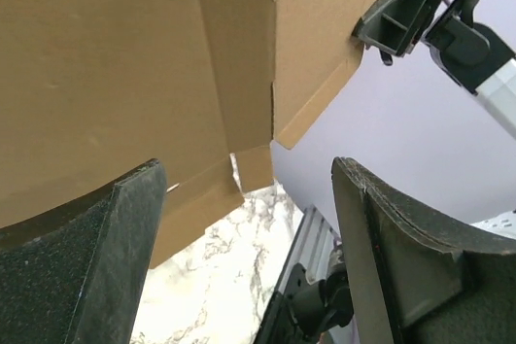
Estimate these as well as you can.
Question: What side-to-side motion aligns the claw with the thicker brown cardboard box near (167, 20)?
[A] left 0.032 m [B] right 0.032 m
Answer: [A] left 0.032 m

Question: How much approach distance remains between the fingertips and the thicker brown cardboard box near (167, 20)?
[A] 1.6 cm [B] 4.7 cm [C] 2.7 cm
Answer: [B] 4.7 cm

